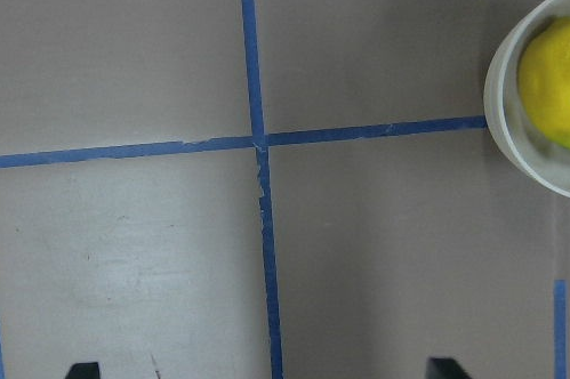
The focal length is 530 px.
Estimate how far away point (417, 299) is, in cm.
44.7
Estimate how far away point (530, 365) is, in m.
0.45
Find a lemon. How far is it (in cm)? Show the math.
Pixel: (550, 67)
Edge pixels: (549, 25), (549, 139)
Apparent size = 139 - 25 = 114 px
Real size: about 8.5 cm
Depth = focal length * real size / apparent size = 530 * 8.5 / 114 = 39.5 cm
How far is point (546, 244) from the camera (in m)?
0.44
